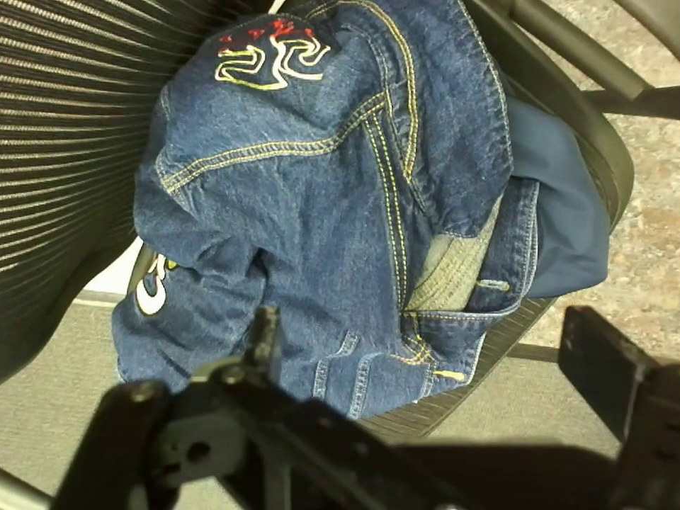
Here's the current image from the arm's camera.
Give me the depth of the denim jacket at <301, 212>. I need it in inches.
14.1 inches
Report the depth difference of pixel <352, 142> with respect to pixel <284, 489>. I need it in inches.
8.9 inches
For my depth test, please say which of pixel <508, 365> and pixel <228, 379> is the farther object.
pixel <508, 365>
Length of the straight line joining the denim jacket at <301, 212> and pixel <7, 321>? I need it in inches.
9.8 inches
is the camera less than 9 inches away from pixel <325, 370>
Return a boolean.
false
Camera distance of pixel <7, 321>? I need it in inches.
15.5 inches
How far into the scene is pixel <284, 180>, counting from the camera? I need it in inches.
13.5 inches
